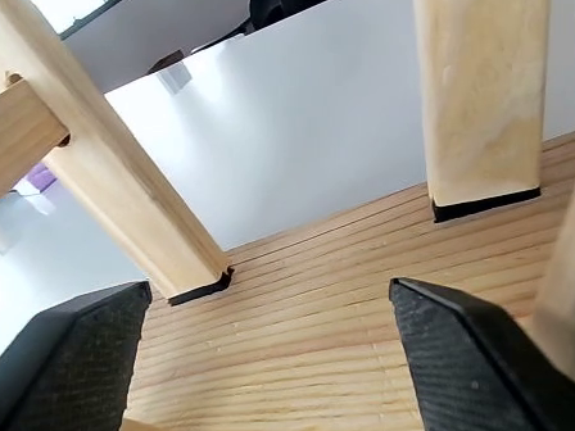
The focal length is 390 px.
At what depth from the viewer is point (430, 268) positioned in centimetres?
17.1

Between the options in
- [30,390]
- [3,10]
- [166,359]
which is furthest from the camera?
[166,359]

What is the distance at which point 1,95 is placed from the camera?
0.502ft

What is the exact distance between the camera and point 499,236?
17.3cm

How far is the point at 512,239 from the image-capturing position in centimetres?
16.8

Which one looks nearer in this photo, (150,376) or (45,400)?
(45,400)

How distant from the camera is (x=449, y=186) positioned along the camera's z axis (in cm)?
18.8

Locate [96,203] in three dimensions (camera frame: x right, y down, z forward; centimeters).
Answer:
(-9.9, -0.6, 19.8)

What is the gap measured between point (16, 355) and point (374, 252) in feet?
0.54

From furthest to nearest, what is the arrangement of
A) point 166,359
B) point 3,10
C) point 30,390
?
point 166,359, point 3,10, point 30,390

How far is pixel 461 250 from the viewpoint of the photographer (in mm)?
173

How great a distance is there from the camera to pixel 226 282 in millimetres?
226

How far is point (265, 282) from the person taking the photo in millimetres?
214

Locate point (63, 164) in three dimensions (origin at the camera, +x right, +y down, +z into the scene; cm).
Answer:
(-11.0, -2.5, 18.7)

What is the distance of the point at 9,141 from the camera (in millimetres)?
150

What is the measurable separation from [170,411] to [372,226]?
138mm

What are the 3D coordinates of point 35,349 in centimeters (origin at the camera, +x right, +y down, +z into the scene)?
(-4.1, 2.1, 5.8)

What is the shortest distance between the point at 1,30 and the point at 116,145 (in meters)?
0.06

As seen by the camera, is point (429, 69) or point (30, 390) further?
point (429, 69)

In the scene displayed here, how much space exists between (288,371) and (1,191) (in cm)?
13.3

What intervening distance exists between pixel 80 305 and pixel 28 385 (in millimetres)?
22

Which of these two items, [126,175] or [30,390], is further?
[126,175]

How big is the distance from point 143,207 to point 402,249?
5.15 inches
